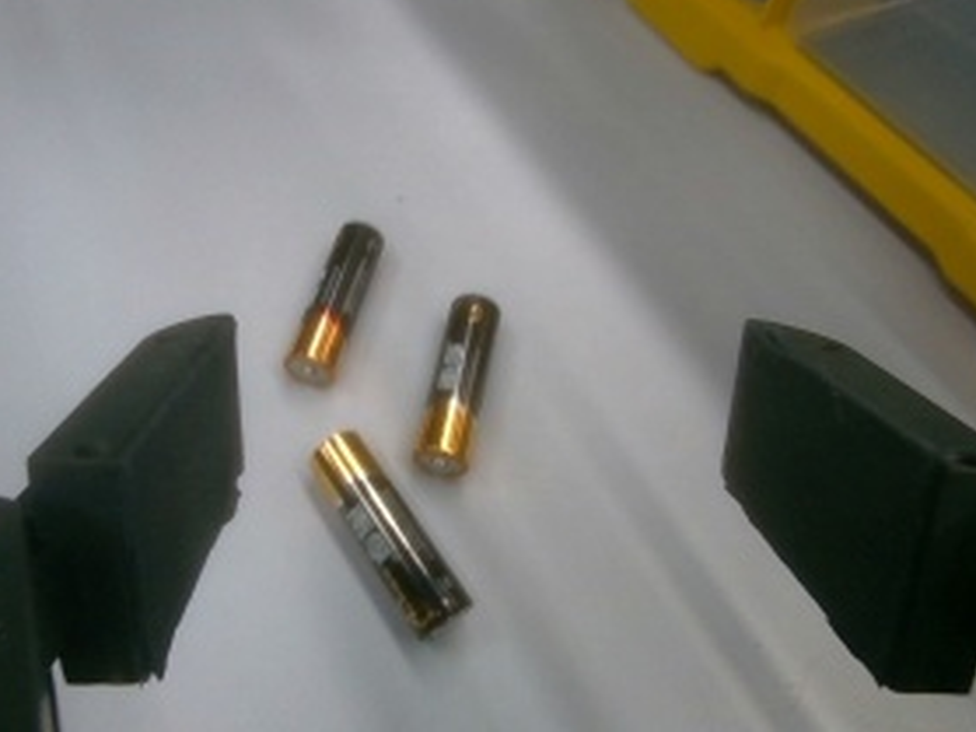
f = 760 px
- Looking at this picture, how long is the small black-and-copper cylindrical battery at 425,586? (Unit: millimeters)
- around 49 millimeters
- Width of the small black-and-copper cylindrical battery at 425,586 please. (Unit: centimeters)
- 1.4 centimeters wide.
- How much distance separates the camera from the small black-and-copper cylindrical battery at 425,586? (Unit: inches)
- 6.3 inches.
